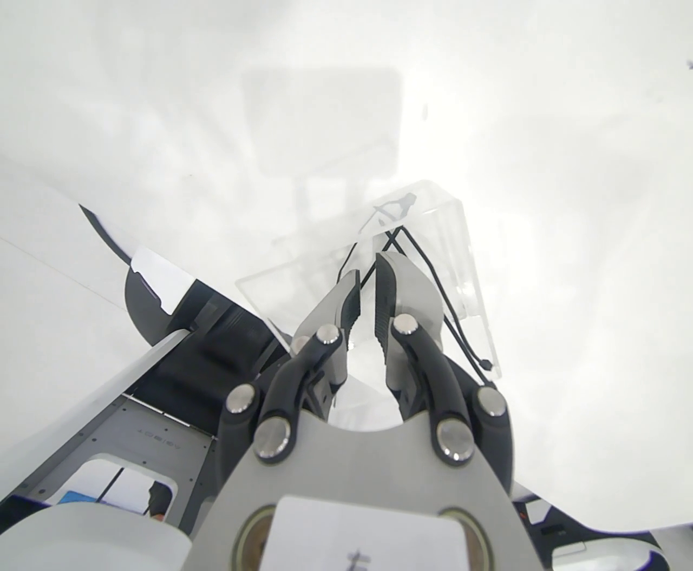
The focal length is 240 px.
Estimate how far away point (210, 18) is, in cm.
9.3
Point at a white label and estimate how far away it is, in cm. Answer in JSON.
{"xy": [311, 534], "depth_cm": 4.3}
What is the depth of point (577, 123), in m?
0.103
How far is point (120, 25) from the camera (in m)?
0.095
